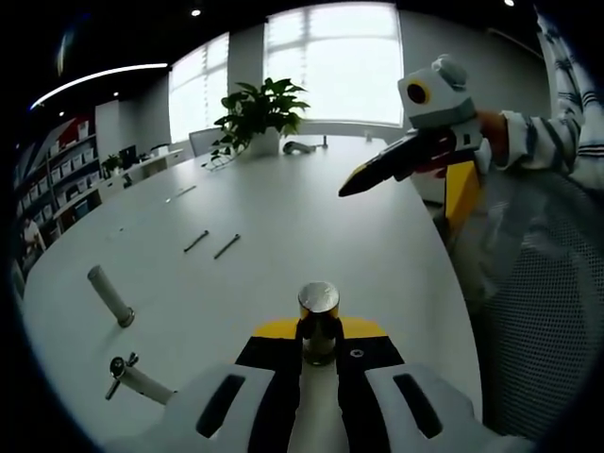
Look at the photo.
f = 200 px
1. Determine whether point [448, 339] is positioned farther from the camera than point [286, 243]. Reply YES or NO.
NO
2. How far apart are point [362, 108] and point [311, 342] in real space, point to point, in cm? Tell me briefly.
~248.5 cm
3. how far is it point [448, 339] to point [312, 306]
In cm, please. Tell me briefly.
approx 12.7 cm
